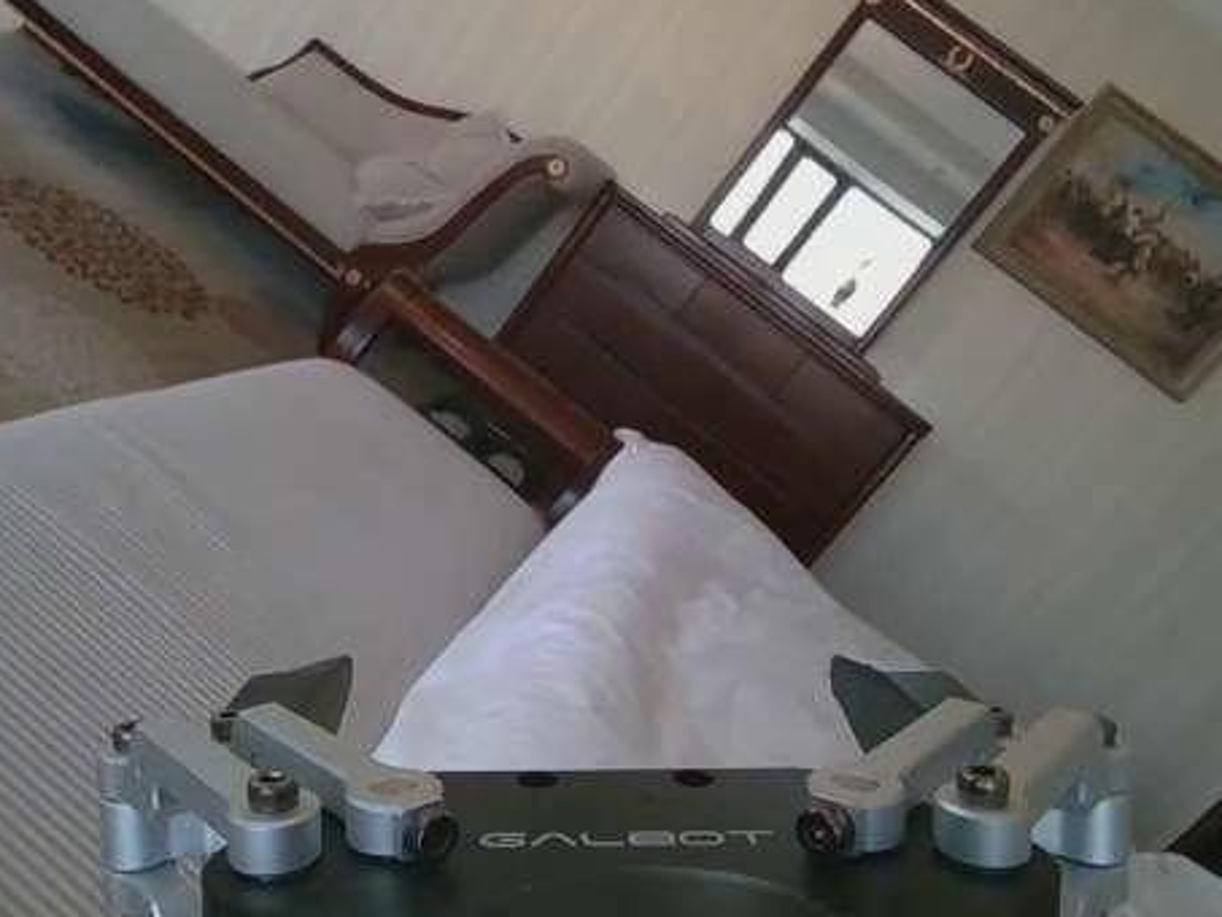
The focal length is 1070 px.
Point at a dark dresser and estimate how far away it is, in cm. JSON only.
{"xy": [643, 319], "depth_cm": 308.8}
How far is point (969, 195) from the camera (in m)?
3.273
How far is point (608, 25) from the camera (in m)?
3.452
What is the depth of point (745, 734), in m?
0.898
